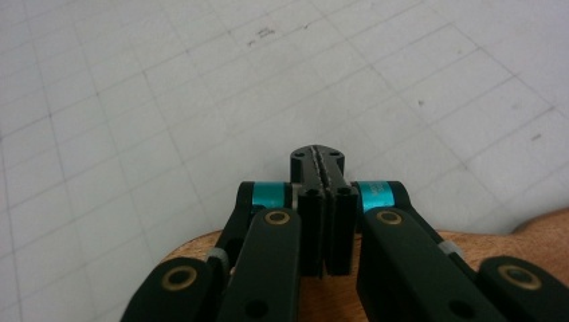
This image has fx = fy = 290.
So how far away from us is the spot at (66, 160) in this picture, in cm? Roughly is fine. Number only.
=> 13
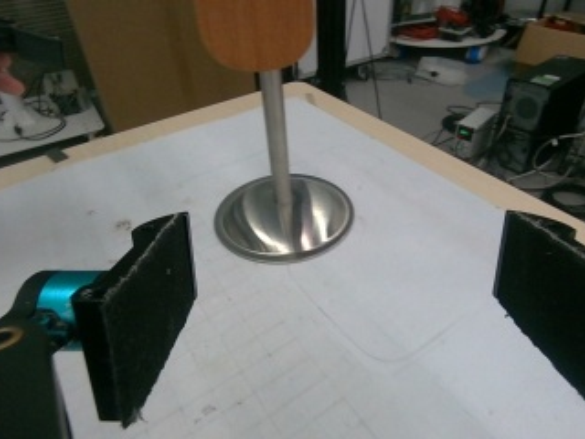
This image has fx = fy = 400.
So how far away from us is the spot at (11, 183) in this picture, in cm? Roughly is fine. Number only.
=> 54
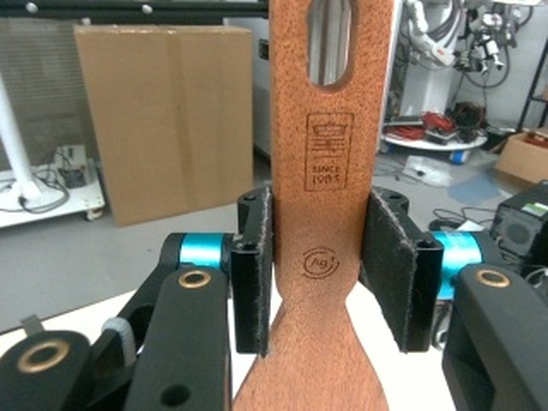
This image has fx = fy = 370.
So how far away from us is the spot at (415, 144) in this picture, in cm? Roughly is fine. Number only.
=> 254
